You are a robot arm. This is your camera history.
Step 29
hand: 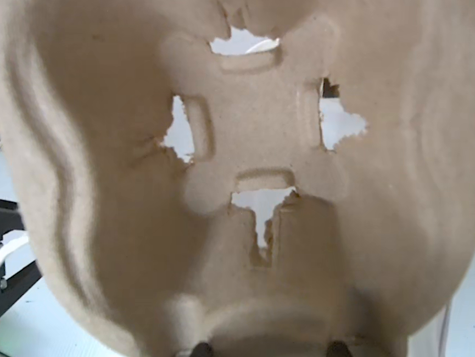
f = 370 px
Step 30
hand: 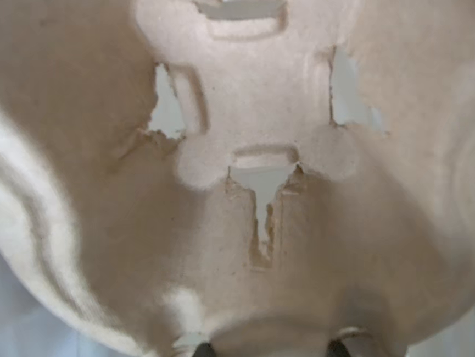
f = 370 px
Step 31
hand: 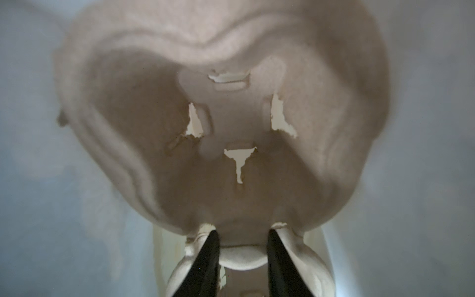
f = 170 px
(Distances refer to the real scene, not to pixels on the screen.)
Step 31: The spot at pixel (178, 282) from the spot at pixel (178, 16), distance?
Around 9.7 centimetres.
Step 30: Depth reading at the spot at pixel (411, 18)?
The depth is 6.3 centimetres.
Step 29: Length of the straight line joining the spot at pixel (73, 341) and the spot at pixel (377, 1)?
My estimate is 50.6 centimetres.
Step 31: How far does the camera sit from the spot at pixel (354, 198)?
Estimated at 18.5 centimetres.
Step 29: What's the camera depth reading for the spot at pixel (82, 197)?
It's 8.0 centimetres away.
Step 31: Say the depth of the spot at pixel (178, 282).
Around 7.5 centimetres.
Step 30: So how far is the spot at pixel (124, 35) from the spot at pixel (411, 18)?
Estimated: 5.7 centimetres.
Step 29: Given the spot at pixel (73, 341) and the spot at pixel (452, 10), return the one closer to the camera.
Pretty sure it's the spot at pixel (452, 10).
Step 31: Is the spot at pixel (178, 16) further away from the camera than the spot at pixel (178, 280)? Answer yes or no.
no
